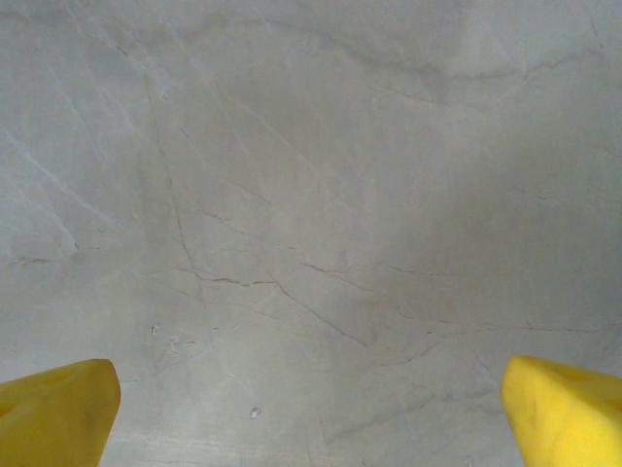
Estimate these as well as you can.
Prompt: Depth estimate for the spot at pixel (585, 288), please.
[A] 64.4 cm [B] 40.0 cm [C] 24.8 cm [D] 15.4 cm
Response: C

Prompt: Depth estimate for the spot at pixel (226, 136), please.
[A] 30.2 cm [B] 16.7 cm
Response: B

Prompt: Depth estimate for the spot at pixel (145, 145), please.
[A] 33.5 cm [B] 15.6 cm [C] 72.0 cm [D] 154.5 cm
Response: B

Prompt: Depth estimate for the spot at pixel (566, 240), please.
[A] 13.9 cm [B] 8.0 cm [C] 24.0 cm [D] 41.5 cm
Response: C

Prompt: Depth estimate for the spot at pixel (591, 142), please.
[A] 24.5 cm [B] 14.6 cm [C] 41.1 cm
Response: A

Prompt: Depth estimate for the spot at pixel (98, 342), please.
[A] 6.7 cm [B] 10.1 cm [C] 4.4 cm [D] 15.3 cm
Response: D

